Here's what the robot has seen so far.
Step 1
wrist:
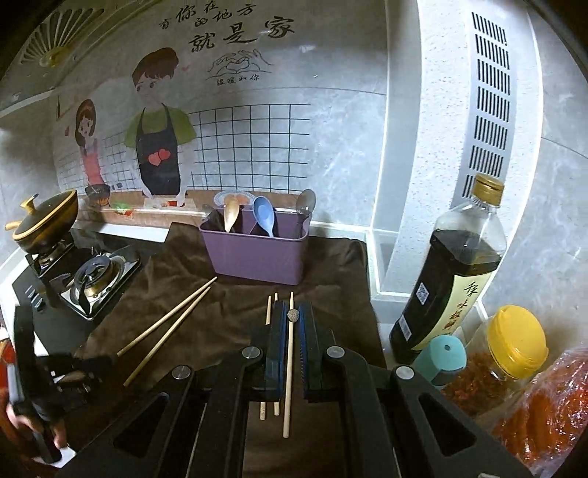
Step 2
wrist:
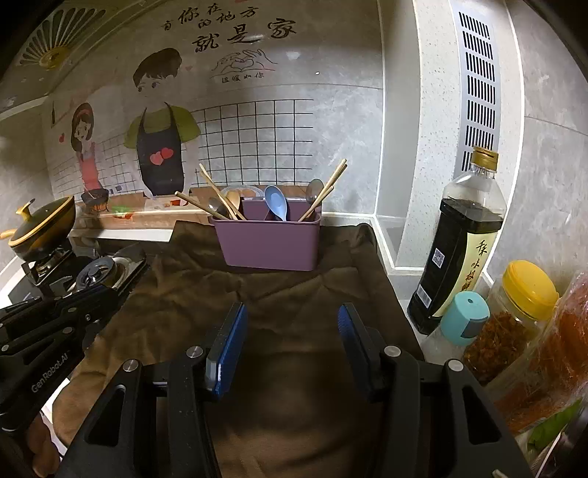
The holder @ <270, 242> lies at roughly 38.6 cm from the camera.
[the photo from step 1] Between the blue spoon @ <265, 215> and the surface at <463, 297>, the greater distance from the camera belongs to the blue spoon @ <265, 215>.
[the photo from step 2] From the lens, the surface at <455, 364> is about 6.1 cm away.
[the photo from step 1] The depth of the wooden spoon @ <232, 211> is 41.2 cm.
